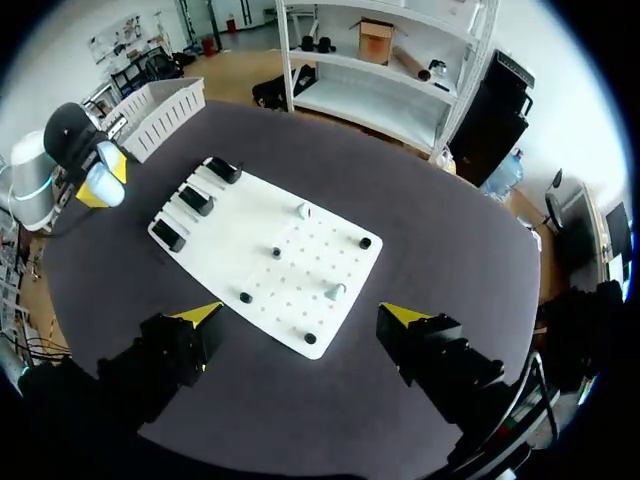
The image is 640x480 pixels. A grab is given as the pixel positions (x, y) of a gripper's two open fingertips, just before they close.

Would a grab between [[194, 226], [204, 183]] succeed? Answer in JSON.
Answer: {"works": true}

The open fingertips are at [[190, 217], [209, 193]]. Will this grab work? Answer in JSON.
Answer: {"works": true}

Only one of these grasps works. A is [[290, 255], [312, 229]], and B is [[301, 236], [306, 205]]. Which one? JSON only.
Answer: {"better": "B", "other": "finger_hits_object"}

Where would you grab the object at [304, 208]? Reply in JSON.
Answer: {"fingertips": [[288, 220], [317, 220]]}

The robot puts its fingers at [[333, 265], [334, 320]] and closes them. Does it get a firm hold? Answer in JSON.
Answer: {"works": true}

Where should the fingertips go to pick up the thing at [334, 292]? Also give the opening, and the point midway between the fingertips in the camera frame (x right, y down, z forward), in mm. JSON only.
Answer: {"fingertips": [[330, 279], [342, 305]], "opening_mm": 31, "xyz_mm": [31, 63, 218]}

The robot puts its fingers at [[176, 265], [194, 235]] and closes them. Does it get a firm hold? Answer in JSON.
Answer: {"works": true}

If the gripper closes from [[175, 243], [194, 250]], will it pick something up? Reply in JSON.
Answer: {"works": true}

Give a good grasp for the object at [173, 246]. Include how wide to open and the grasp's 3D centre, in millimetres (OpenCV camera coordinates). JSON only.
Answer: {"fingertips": [[177, 233], [192, 266]], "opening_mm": 56, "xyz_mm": [-155, 20, 234]}

